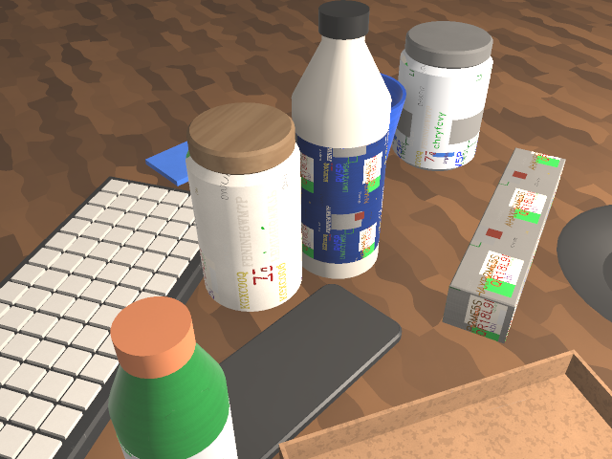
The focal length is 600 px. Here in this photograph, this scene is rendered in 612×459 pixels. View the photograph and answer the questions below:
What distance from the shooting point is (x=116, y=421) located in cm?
23.8

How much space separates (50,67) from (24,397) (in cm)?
52.1

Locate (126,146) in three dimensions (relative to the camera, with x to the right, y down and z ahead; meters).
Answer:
(-0.178, -0.082, 0.592)

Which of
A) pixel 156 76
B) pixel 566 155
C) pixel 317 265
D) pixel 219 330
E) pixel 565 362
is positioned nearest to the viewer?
pixel 565 362

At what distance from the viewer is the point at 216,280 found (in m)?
0.40

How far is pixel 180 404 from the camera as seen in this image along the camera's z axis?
0.756 feet

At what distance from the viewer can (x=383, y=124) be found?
0.38m

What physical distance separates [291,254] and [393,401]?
4.44 inches

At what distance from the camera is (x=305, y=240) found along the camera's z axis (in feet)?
1.42

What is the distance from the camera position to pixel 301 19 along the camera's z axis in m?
0.87

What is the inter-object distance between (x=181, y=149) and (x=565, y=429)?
406 millimetres

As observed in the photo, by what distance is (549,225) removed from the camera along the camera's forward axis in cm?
48.9

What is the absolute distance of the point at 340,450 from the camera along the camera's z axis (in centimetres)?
33.0

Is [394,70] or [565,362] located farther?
[394,70]

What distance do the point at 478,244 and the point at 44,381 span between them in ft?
0.96

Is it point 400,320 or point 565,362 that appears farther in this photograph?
point 400,320

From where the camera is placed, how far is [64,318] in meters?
0.39

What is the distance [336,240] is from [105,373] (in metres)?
0.17

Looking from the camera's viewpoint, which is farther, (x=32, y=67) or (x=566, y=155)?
(x=32, y=67)

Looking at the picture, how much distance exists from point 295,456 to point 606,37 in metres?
0.74

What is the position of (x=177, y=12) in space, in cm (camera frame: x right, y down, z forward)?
(-19.2, -32.4, 89.3)

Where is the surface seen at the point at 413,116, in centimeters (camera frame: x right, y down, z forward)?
(9.4, -9.9, 52.4)

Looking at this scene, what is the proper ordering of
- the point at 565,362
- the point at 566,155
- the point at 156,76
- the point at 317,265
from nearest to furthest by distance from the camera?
the point at 565,362
the point at 317,265
the point at 566,155
the point at 156,76
